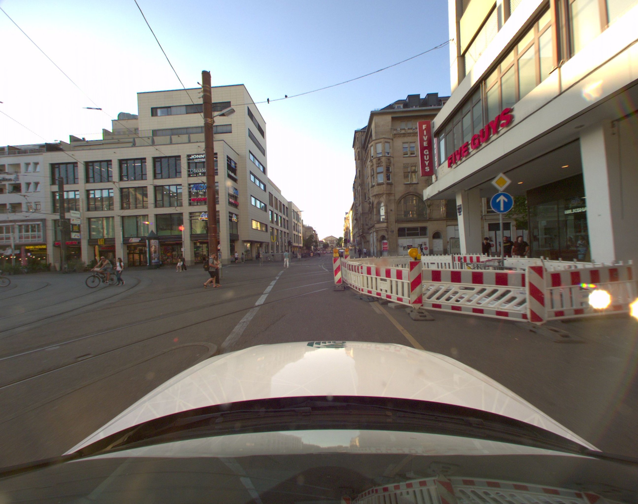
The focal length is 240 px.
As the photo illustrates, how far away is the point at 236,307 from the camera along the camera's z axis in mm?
6691

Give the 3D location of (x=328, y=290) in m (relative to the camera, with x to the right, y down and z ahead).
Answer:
(0.18, 1.47, 9.01)

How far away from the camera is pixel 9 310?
774cm

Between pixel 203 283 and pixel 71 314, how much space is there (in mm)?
4916

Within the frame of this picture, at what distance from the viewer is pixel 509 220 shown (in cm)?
3362

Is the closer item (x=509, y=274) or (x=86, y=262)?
(x=509, y=274)

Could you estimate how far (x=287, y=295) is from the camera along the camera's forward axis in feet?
27.0

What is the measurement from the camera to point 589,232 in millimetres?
5716

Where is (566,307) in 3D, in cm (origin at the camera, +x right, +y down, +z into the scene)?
(455, 105, 447)

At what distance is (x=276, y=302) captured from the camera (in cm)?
708

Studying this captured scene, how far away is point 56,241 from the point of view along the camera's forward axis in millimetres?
37489

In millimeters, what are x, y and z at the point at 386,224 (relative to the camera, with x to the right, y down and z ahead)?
(9003, -3770, 34397)

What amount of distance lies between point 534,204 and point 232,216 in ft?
120

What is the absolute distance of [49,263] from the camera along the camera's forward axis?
3744 centimetres

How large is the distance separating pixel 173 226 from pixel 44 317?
276 feet

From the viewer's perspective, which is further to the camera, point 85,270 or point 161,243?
point 161,243

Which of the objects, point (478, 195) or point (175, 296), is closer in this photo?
point (175, 296)

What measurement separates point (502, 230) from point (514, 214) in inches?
274

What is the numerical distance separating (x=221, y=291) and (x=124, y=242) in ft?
129

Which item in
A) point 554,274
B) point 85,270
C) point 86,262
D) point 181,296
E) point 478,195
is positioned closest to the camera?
point 554,274

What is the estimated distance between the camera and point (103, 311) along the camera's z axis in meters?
6.74

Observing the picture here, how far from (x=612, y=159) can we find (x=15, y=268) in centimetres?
5744

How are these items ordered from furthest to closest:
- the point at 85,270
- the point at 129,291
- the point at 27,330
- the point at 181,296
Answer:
1. the point at 85,270
2. the point at 129,291
3. the point at 181,296
4. the point at 27,330
